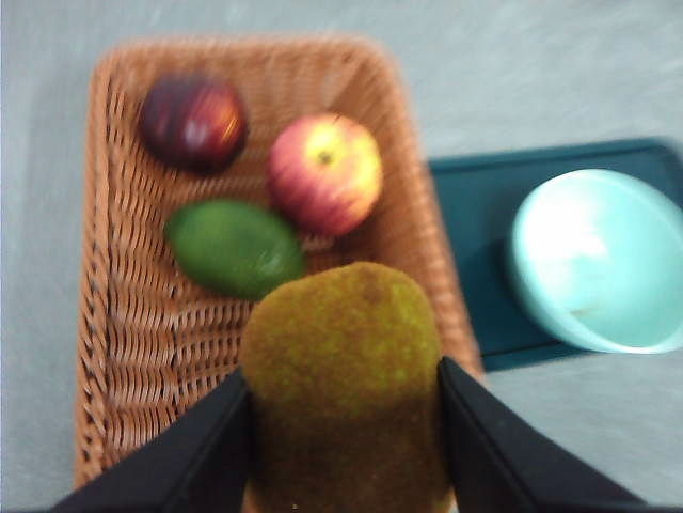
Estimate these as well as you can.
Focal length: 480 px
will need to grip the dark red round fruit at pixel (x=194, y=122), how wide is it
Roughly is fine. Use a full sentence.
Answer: The physical width of the dark red round fruit at pixel (x=194, y=122) comes out to 6 centimetres.
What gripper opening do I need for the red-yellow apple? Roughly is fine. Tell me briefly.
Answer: For the red-yellow apple, the width is 7 centimetres.
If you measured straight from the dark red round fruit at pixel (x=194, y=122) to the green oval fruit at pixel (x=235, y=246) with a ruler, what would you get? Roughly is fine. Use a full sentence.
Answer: In the real scene, the dark red round fruit at pixel (x=194, y=122) and the green oval fruit at pixel (x=235, y=246) are separated by 8 centimetres, point to point.
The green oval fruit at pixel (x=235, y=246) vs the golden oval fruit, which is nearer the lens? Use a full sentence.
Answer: Out of the green oval fruit at pixel (x=235, y=246) and the golden oval fruit, closest to the camera is the golden oval fruit.
